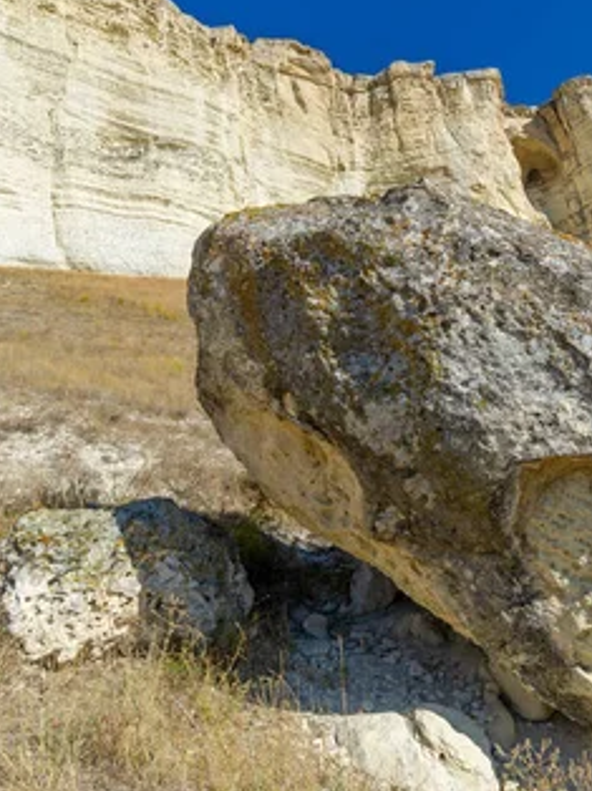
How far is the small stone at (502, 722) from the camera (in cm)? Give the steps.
Endpoints: (499, 697), (503, 750)
True size ≈ 24.1 cm
Apparent size = √((503 - 499)² + (750 - 697)²) = 53 px
Focal length ≈ 660 px
Distance from the camera = focal length × true size / apparent size = 660 × 24.1 / 53 = 300.1 cm
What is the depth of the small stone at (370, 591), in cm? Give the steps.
Endpoints: (364, 563), (364, 614)
True size ≈ 30.6 cm
Apparent size = 614 - 563 = 51 px
Distance from the camera = focal length × true size / apparent size = 660 × 30.6 / 51 = 396.0 cm
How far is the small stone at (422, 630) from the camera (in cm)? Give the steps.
Endpoints: (395, 617), (444, 639)
True size ≈ 29.0 cm
Apparent size = √((444 - 395)² + (639 - 617)²) = 54 px
Distance from the camera = focal length × true size / apparent size = 660 × 29.0 / 54 = 354.4 cm
